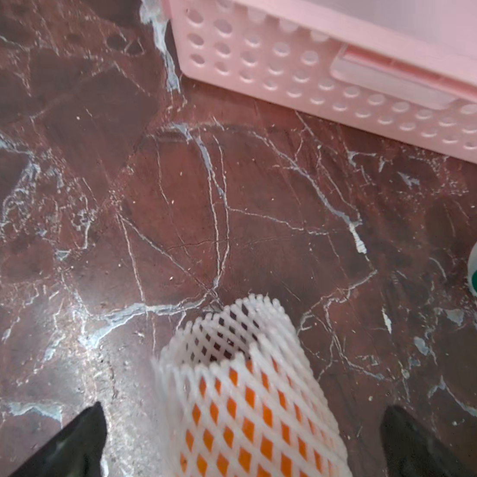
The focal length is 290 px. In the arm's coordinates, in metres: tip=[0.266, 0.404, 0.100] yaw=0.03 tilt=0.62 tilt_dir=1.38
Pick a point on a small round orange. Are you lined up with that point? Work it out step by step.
Small round orange: pixel (240, 458)
Where the gripper would land, going straight down: (238, 407)
Gap right in the picture ≈ 0.002 m
Gap up in the picture ≈ -0.016 m
Picture right, in the arm's axes = (cos(yaw), sin(yaw)) = (cos(0.03), sin(0.03)) = (1.000, 0.030)
Picture up, in the arm's axes = (-sin(yaw), cos(yaw)) = (-0.030, 1.000)
Move = gap right × picture right + gap up × picture up = 0.002 × (1.000, 0.030) + (-0.016) × (-0.030, 1.000) = (0.002, -0.016) m
New position = tip + move = (0.266, 0.404) + (0.002, -0.016) = (0.268, 0.388) m
Length of the move = √(0.002² + (-0.016)²) = 0.016 m
Lined up (within 0.02 m)? 0.016 < 0.02, so yes
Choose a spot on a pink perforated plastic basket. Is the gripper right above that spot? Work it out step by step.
Pink perforated plastic basket: pixel (373, 112)
Where the gripper would land, going straight down: (238, 407)
Gap right in the picture ≈ 0.086 m
Gap up in the picture ≈ 0.141 m
Picture right, in the arm's axes = (cos(yaw), sin(yaw)) = (cos(0.03), sin(0.03)) = (1.000, 0.030)
Picture up, in the arm's axes = (-sin(yaw), cos(yaw)) = (-0.030, 1.000)
Move = gap right × picture right + gap up × picture up = 0.086 × (1.000, 0.030) + 0.141 × (-0.030, 1.000) = (0.082, 0.144) m
New position = tip + move = (0.266, 0.404) + (0.082, 0.144) = (0.348, 0.548) m
Length of the move = √(0.082² + 0.144²) = 0.166 m
Lined up (within 0.02 m)? 0.166 ≥ 0.02, so no
